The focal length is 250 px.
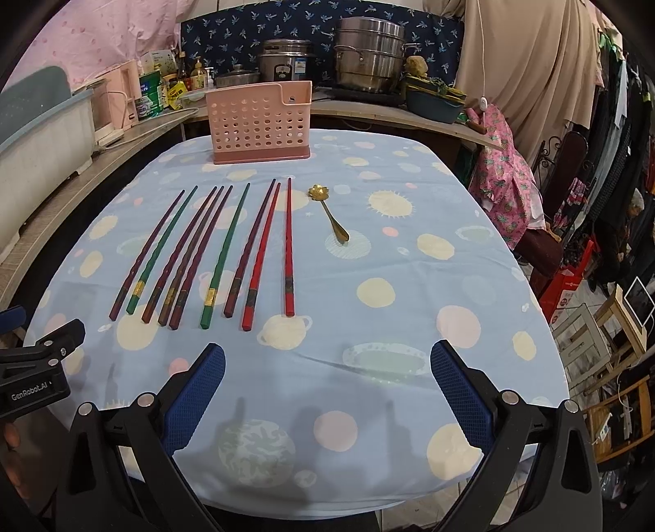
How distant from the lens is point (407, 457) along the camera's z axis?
13.4cm

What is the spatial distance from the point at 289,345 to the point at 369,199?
0.234m

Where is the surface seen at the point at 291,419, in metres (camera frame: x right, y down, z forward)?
(-0.026, 0.099, 0.152)

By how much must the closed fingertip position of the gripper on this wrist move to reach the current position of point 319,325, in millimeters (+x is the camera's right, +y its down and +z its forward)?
(-9, 5, 77)

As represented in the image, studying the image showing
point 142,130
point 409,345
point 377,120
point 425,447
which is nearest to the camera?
point 425,447

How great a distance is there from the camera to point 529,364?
17.8 centimetres

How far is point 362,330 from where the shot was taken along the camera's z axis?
0.668 feet

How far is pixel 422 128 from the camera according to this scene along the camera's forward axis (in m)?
0.688

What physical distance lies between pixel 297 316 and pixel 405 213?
0.675ft

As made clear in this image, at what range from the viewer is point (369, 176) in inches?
15.32

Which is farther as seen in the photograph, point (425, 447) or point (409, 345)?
point (409, 345)

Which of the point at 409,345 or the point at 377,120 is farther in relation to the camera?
the point at 377,120

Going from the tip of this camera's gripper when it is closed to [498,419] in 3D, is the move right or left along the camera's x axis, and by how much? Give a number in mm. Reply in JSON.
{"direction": "right", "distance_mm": 52}

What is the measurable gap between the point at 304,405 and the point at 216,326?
0.322ft

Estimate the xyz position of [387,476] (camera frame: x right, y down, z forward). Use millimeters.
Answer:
(38, 133, 125)

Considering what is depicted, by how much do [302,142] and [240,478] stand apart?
1.553 ft

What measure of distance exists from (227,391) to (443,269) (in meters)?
0.237

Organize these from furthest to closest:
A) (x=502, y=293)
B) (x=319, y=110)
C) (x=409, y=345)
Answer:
(x=319, y=110) > (x=502, y=293) > (x=409, y=345)

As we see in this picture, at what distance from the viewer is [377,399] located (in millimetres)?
165

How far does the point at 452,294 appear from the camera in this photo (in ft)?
0.764

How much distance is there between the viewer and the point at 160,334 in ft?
0.608

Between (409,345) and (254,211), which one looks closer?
(409,345)

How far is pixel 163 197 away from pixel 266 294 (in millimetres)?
279

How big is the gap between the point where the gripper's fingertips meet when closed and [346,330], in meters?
0.076

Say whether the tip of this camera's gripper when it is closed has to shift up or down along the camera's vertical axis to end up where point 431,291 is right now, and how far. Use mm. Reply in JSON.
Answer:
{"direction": "up", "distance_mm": 21}

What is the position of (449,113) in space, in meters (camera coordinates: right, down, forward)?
(0.428, -0.578, 0.696)

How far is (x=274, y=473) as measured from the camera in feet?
0.406
